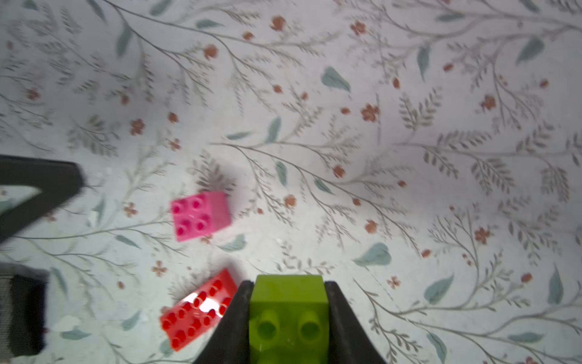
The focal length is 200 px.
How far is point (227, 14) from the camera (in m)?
0.214
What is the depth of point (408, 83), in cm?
19.6
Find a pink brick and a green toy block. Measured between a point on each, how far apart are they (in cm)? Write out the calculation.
Pink brick: at (201, 214), depth ≈ 16.3 cm
Green toy block: at (289, 304), depth ≈ 7.5 cm
Gap across the image ≈ 7.2 cm
Depth gap = 16.3 - 7.5 = 8.8 cm
Straight-line distance = √(gap across the image² + depth gap²) = √(7.2² + 8.8²) = 11.4 cm
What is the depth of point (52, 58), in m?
0.224
